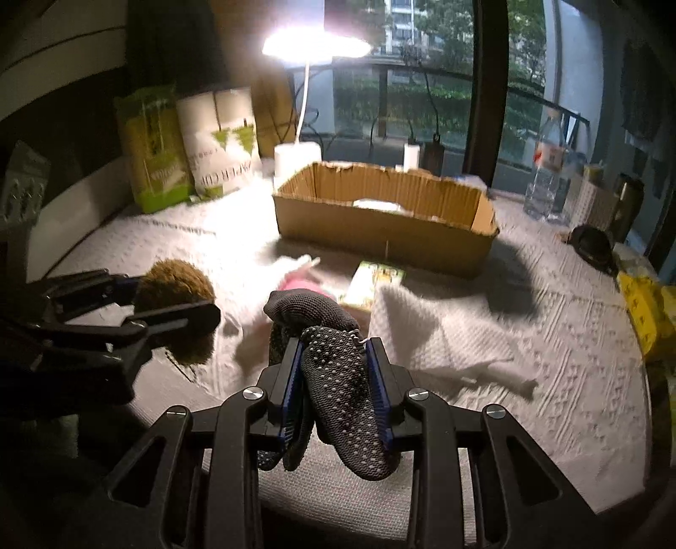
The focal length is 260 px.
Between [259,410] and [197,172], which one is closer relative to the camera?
[259,410]

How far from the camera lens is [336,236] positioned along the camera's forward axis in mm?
305

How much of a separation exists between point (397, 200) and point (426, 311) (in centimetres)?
21.5

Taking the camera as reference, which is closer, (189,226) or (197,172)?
(189,226)

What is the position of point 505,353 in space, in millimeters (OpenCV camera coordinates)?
(152, 68, 187)

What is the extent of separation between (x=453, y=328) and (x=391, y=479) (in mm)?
137

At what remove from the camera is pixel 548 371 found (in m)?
0.169

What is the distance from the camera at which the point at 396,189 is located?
35.7 centimetres

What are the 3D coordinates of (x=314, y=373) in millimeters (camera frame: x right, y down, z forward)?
(-8, 39, 99)

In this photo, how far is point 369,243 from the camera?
11.55 inches

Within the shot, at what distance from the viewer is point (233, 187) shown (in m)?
0.456

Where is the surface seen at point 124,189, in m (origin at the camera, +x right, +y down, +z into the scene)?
(-0.531, -0.221, 0.473)

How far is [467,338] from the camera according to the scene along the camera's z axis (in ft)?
0.655

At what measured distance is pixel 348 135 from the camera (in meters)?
0.577

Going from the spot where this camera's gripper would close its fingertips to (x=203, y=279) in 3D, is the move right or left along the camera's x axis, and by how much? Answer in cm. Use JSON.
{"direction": "left", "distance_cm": 7.4}

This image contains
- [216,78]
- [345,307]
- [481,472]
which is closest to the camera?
[481,472]

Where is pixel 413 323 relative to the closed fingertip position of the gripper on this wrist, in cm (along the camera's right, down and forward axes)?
(6.1, 0.0, 6.6)

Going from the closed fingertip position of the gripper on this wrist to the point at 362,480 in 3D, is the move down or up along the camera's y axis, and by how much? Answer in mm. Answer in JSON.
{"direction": "down", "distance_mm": 96}

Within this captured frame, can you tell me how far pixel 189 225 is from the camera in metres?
0.377

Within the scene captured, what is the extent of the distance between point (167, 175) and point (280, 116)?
0.954ft

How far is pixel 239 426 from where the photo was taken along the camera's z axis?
61mm

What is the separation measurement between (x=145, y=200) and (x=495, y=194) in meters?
0.723

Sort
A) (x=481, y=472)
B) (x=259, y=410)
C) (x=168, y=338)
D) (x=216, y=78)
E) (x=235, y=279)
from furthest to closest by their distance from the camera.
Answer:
(x=216, y=78) > (x=235, y=279) > (x=168, y=338) > (x=259, y=410) > (x=481, y=472)

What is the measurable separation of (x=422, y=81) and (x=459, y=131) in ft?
0.509

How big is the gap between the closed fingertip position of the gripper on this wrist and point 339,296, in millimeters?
131

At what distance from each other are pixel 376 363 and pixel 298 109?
0.631 m

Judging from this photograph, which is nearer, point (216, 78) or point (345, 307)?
point (345, 307)
